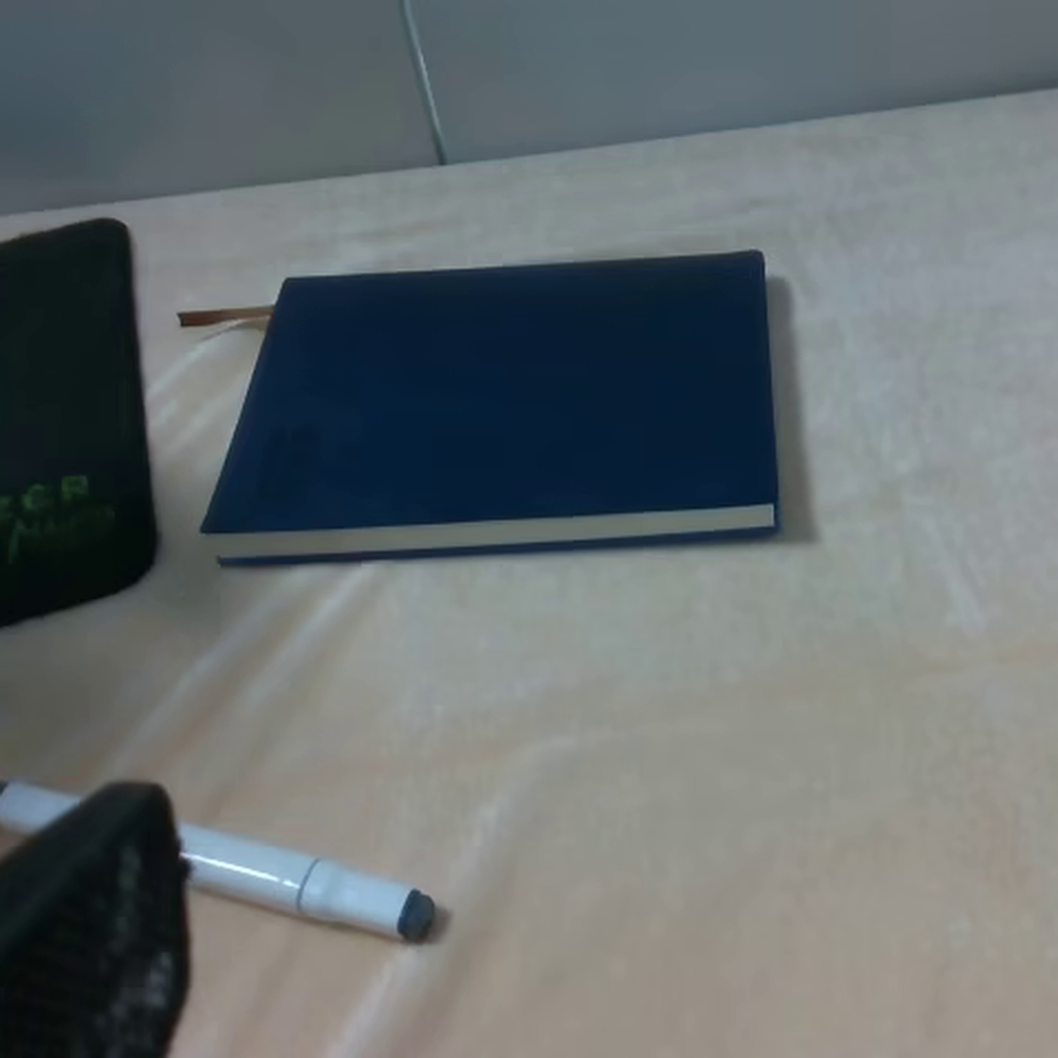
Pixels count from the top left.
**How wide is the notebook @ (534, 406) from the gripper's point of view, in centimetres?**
Looks like 20.8 centimetres.

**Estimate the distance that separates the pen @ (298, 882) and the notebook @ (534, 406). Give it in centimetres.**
That's roughly 20.7 centimetres.

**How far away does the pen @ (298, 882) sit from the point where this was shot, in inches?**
Its depth is about 15.4 inches.

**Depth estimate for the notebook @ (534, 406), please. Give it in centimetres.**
Estimated at 52.1 centimetres.

